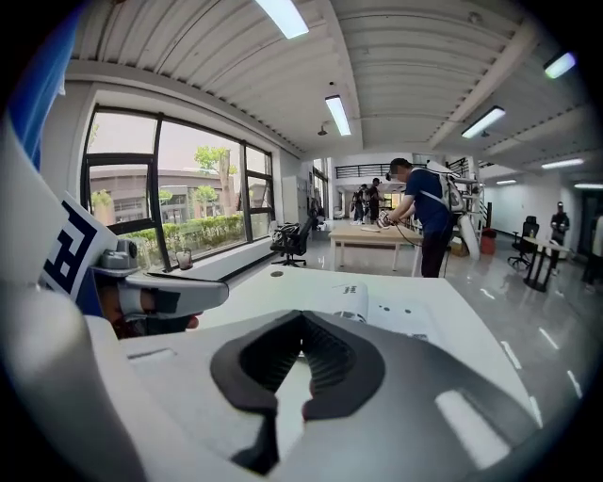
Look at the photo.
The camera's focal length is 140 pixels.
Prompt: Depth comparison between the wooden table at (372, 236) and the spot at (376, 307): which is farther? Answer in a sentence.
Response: The wooden table is the farther one.

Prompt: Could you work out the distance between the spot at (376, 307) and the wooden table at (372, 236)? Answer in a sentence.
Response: It's about 1.14 m.

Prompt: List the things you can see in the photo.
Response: There is a white table, a wooden table, black office chairs, several people, large windows, greenery outside and ceiling lights.

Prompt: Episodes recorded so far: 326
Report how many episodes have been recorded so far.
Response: 326 episodes

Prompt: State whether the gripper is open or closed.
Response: The gripper is open, with a gap between its black fingers.

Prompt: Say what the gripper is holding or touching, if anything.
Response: Nothing

